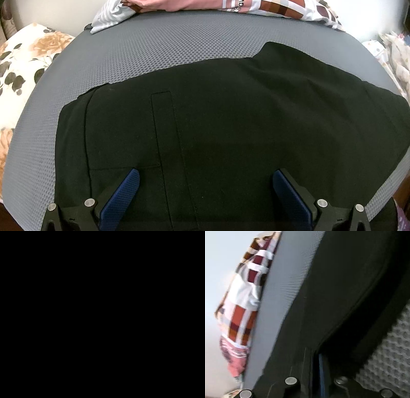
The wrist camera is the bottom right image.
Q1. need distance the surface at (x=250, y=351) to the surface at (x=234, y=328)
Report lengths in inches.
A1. 5.3 inches.

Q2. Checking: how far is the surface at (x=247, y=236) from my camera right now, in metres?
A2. 0.514 metres.

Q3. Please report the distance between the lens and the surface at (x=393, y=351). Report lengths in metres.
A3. 0.099 metres.

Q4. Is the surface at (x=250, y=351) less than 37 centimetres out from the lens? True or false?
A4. False.

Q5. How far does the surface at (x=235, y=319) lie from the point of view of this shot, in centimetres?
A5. 54.0 centimetres.

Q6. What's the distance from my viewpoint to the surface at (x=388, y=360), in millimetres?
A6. 101 millimetres.

